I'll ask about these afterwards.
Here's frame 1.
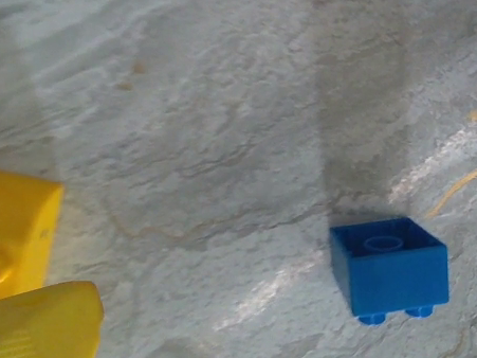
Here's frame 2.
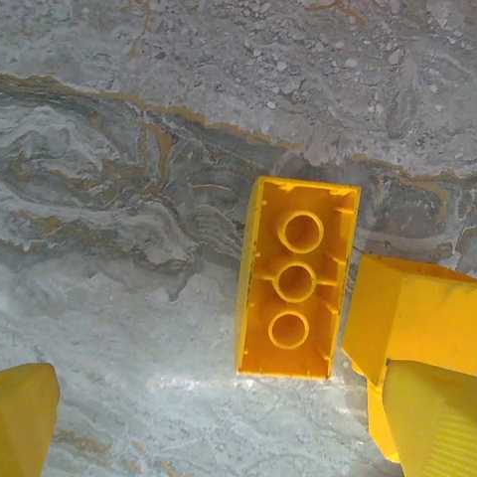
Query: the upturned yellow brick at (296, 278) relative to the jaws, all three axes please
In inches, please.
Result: right by 1.0 inches, up by 0.2 inches, forward by 1.6 inches
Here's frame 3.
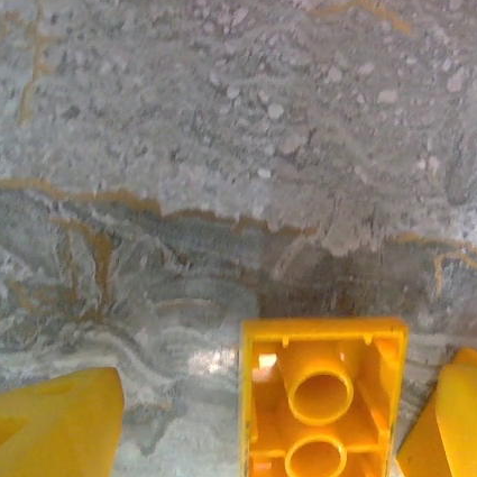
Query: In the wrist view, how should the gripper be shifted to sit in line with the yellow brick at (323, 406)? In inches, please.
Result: right by 0.4 inches, down by 0.0 inches
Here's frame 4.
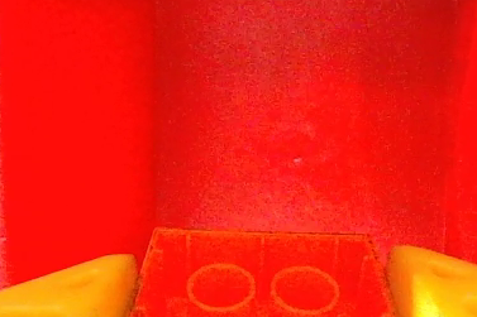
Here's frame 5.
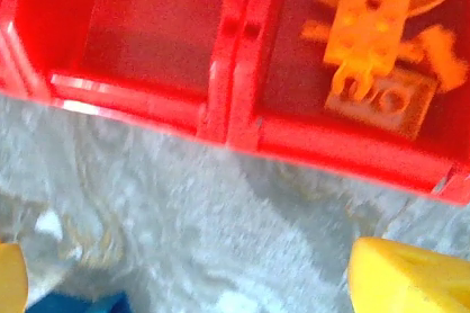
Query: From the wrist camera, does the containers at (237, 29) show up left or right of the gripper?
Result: right
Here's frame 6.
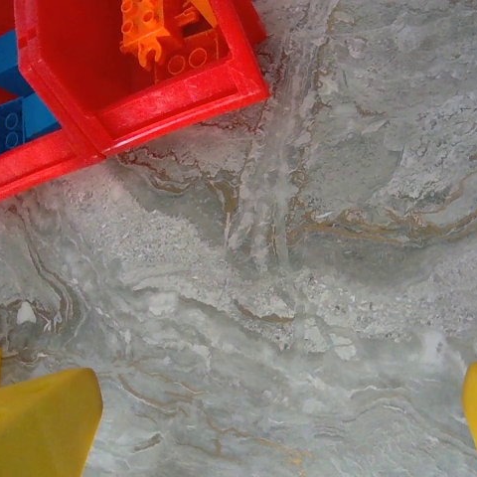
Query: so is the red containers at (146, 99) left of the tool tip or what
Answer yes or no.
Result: yes
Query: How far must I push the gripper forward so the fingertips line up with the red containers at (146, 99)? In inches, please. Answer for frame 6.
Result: 6.9 inches
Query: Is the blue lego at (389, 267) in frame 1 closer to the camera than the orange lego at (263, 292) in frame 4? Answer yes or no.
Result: no
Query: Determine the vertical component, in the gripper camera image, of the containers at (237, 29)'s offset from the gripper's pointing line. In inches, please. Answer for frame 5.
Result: up by 0.6 inches
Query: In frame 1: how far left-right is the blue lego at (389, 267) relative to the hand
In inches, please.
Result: right by 1.0 inches
